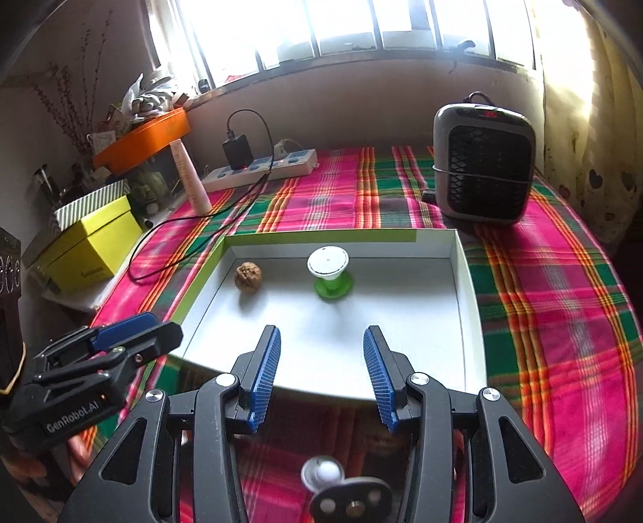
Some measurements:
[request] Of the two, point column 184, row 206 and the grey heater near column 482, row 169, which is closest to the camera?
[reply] the grey heater near column 482, row 169
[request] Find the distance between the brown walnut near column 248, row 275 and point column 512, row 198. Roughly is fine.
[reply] roughly 29 cm
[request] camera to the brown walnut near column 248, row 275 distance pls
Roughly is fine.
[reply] roughly 23 cm
